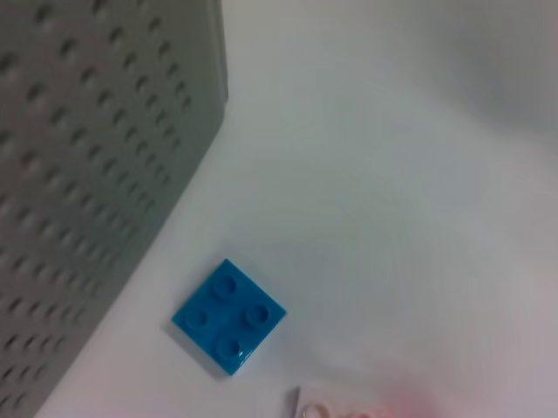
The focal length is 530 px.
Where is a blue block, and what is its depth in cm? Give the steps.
Pixel: (229, 316)
Edge pixels: (199, 348), (257, 285)
Size in pixels = sqrt((257 - 199)**2 + (348 - 285)**2) = 86 px
True size ~ 3.1 cm
Depth = focal length * true size / size in pixels = 530 * 3.1 / 86 = 19.1 cm
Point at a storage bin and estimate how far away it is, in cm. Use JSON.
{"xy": [87, 174], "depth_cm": 12.0}
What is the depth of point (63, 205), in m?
0.117
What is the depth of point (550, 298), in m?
0.207
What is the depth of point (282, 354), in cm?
20.4
